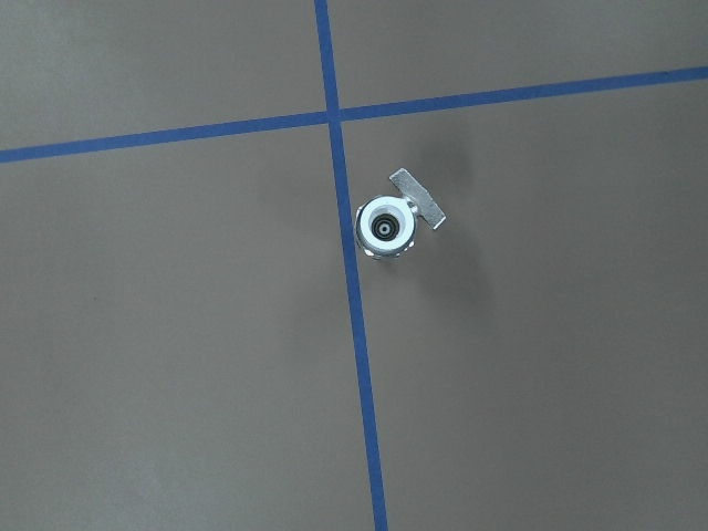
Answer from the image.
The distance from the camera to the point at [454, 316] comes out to 41 cm.
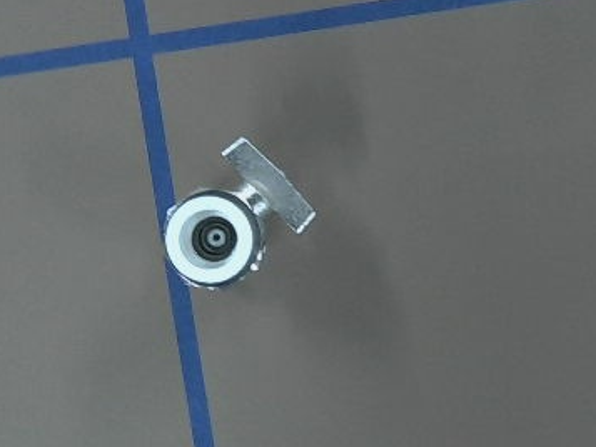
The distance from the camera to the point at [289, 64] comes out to 39 cm.
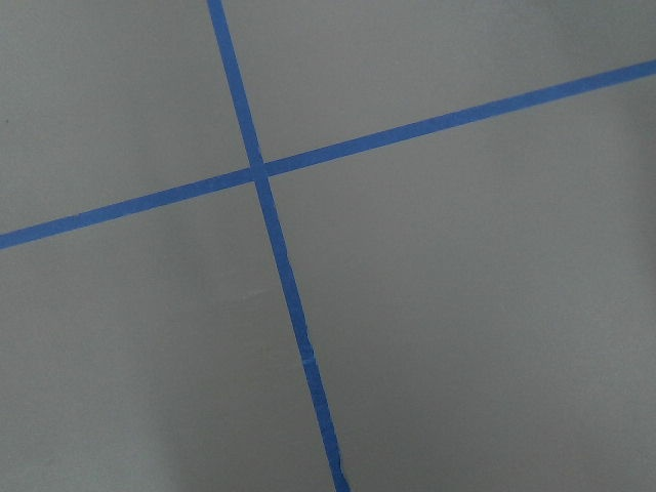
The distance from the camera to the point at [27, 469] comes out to 34 cm.
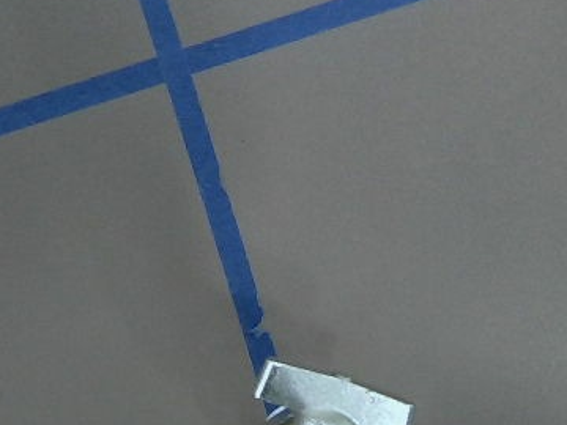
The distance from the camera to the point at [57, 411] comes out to 28 cm.
